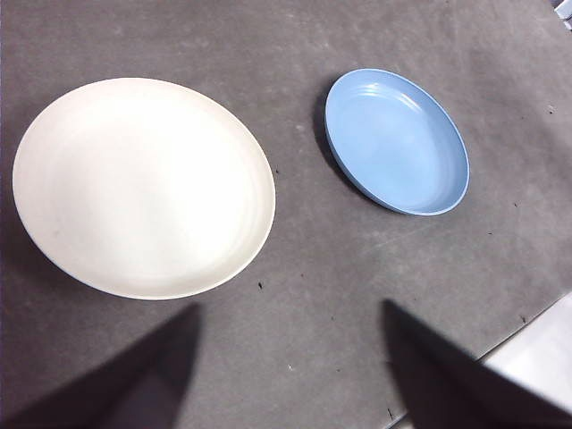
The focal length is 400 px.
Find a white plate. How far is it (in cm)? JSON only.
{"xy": [144, 187], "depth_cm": 34.9}
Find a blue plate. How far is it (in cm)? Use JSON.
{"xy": [396, 143], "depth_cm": 50.1}
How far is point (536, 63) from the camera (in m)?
0.751
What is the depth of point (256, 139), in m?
0.422
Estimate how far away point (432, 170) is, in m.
0.507
